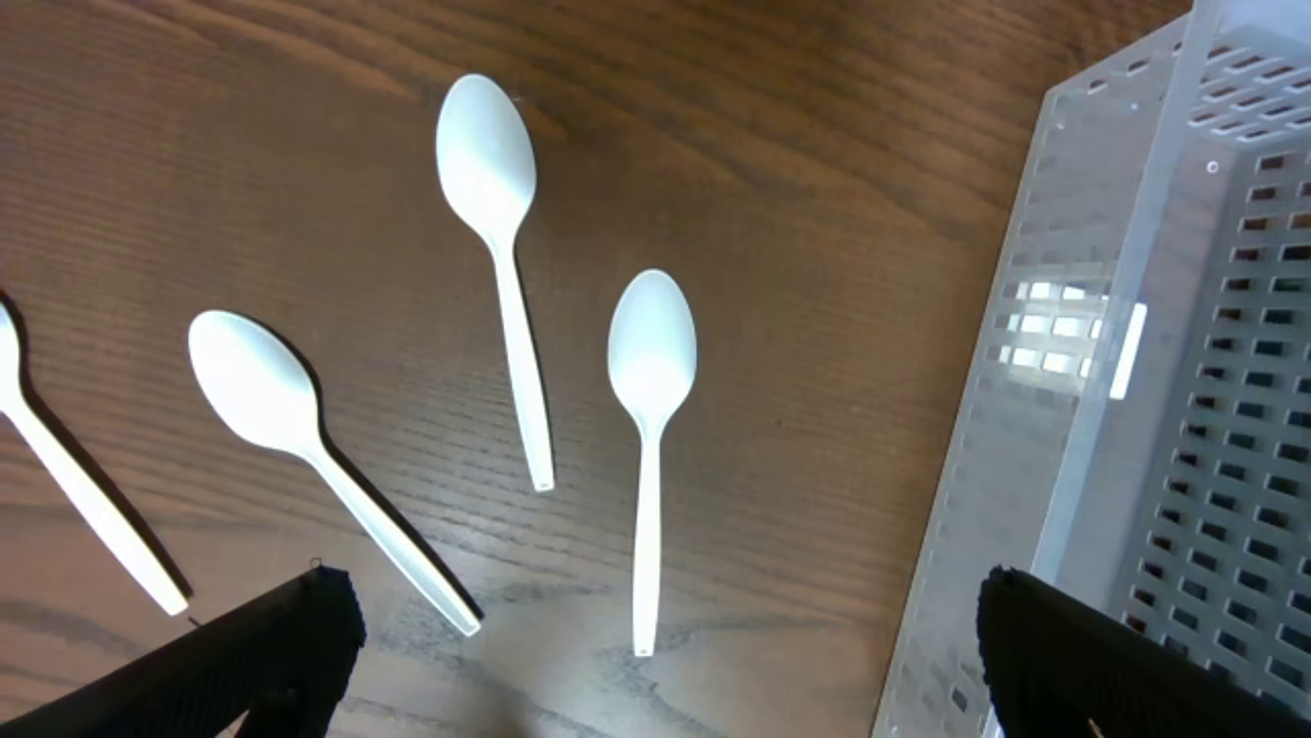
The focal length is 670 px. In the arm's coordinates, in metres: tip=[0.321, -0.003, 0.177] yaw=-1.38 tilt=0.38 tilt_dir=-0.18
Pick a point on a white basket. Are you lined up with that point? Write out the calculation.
White basket: pixel (1135, 495)
Going straight down, the gripper lands at: (592, 405)
Gap right in the image: about 0.260 m
Gap up in the image: about -0.044 m
Image right, in the arm's axes = (cos(yaw), sin(yaw)) = (cos(-1.38), sin(-1.38)) = (0.190, -0.982)
Image up, in the arm's axes = (-sin(yaw), cos(yaw)) = (0.982, 0.190)
Move = gap right * image right + gap up * image up = 0.260 * (0.190, -0.982) + (-0.044) * (0.982, 0.190) = (0.006, -0.264) m
New position = tip + move = (0.321, -0.003) + (0.006, -0.264) = (0.327, -0.267) m
Length of the move = sqrt(0.006^2 + (-0.264)^2) = 0.264 m
Lined up (within 0.02 m)? 0.264 >= 0.02, so no
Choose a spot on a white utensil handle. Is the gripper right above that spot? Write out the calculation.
White utensil handle: pixel (89, 499)
Going straight down, the gripper lands at: (592, 405)
Gap right in the image: about -0.199 m
Gap up in the image: about -0.037 m
Image right, in the arm's axes = (cos(yaw), sin(yaw)) = (cos(-1.38), sin(-1.38)) = (0.190, -0.982)
Image up, in the arm's axes = (-sin(yaw), cos(yaw)) = (0.982, 0.190)
Move = gap right * image right + gap up * image up = -0.199 * (0.190, -0.982) + (-0.037) * (0.982, 0.190) = (-0.074, 0.188) m
New position = tip + move = (0.321, -0.003) + (-0.074, 0.188) = (0.247, 0.185) m
Length of the move = sqrt((-0.074)^2 + 0.188^2) = 0.202 m
Lined up (within 0.02 m)? 0.202 >= 0.02, so no
